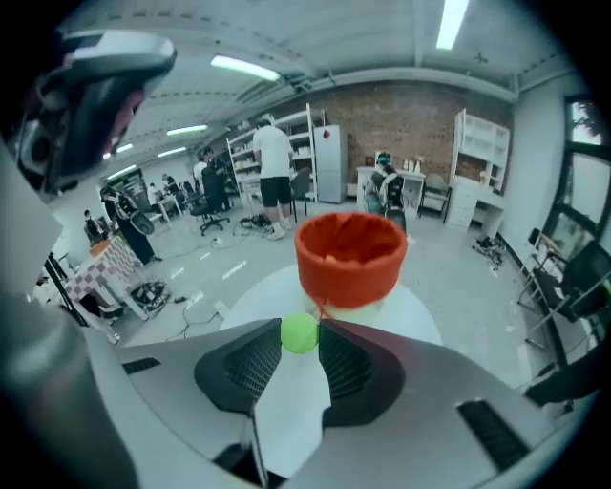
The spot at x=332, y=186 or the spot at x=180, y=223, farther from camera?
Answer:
The spot at x=180, y=223
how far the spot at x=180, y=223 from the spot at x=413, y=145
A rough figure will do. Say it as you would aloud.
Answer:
Five hundred forty-four centimetres
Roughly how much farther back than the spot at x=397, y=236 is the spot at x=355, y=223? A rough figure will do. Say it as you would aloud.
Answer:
Eight centimetres
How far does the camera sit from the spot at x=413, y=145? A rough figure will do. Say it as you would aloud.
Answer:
One hundred eighty-two centimetres
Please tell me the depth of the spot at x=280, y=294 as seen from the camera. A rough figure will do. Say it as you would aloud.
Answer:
Thirty-six centimetres
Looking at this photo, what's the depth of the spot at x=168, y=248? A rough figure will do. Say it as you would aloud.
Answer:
Two hundred two centimetres
